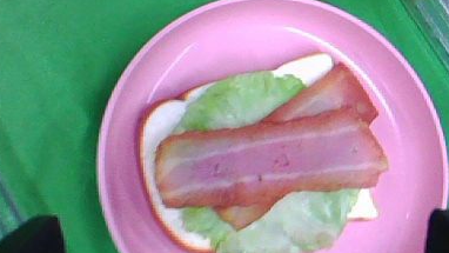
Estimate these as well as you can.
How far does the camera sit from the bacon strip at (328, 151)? 33.8 centimeters
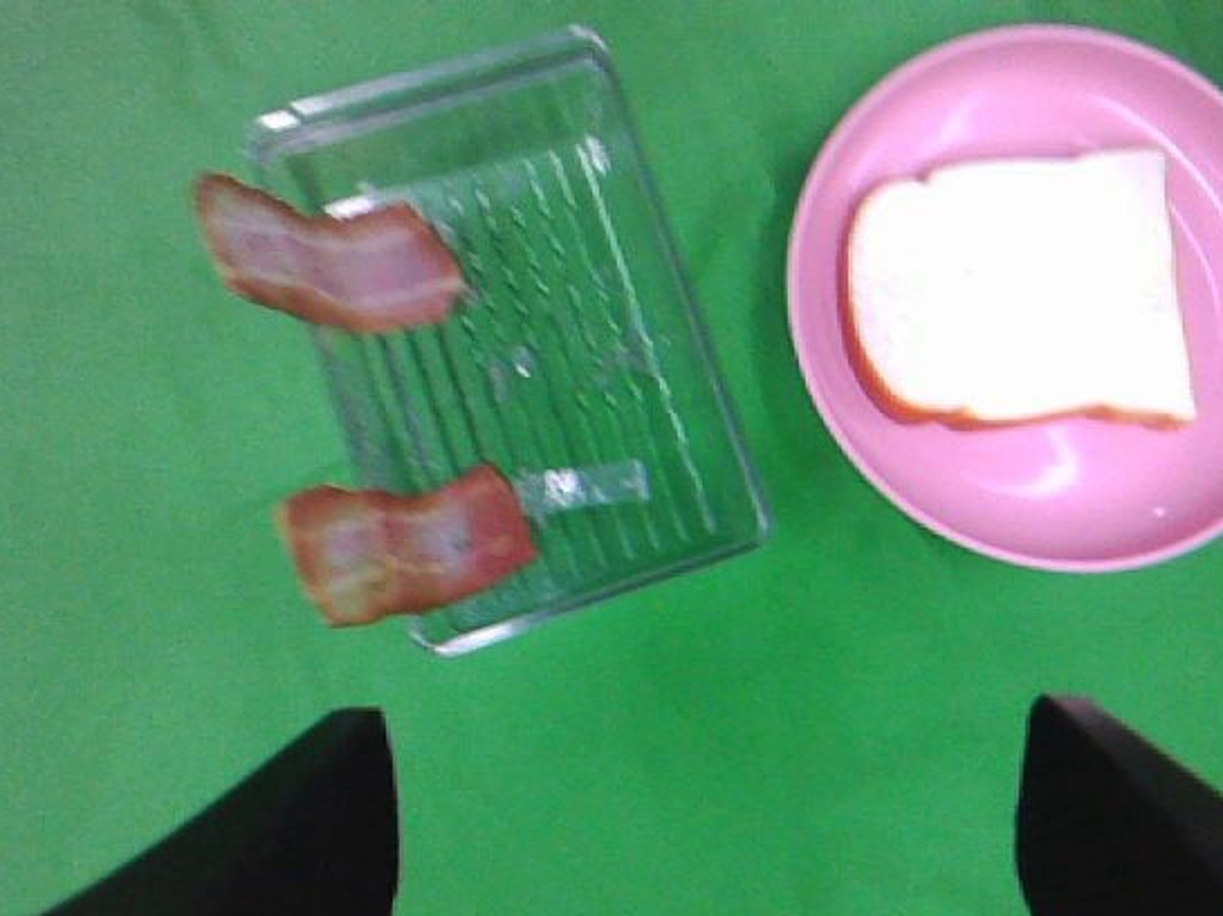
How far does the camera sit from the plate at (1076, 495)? 44.7 centimeters
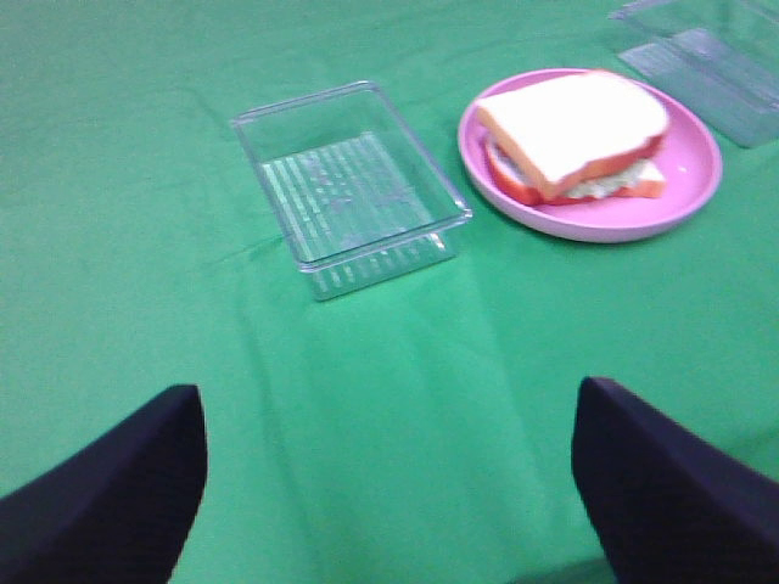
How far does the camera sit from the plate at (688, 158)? 51.9 centimeters
